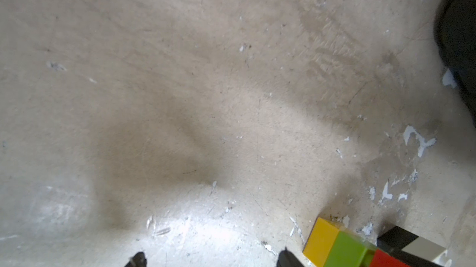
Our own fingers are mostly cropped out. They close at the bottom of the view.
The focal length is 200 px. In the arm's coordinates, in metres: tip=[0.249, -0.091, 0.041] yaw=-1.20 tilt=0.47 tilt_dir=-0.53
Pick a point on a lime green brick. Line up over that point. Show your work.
Lime green brick: pixel (351, 254)
Where the gripper would land: (196, 226)
Offset right in the image ≈ 0.097 m
Offset up in the image ≈ -0.023 m
Image right, in the arm's axes = (cos(yaw), sin(yaw)) = (cos(-1.20), sin(-1.20)) = (0.362, -0.932)
Image up, in the arm's axes = (-sin(yaw), cos(yaw)) = (0.932, 0.362)
Move = offset right × image right + offset up × image up = 0.097 × (0.362, -0.932) + (-0.023) × (0.932, 0.362) = (0.014, -0.099) m
Target = tip + move = (0.249, -0.091) + (0.014, -0.099) = (0.263, -0.190) m
Length of the move = √(0.014² + (-0.099)²) = 0.100 m
Lined up before moving (within 0.02 m)? 0.100 ≥ 0.02, so no
